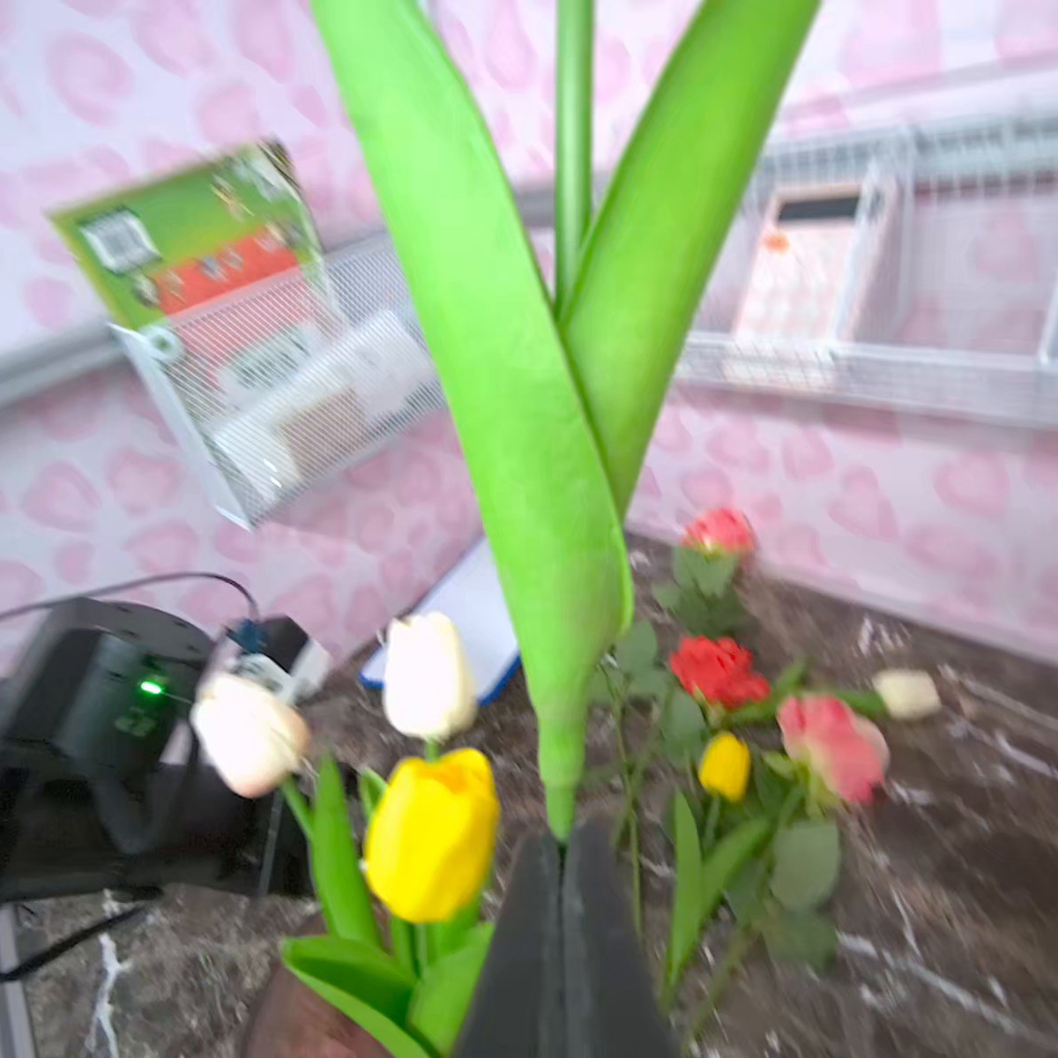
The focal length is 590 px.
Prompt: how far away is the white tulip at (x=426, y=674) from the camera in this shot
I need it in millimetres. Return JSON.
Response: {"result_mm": 229}

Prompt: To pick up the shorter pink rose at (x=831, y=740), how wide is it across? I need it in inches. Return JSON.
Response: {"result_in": 2.0}

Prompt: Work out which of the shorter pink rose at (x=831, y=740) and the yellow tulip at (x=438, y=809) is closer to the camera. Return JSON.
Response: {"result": "yellow tulip"}

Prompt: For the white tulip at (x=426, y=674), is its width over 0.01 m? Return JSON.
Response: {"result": true}

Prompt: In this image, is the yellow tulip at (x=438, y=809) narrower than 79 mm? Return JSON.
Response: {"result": true}

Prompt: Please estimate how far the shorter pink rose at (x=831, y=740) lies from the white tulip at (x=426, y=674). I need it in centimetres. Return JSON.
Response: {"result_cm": 35.0}

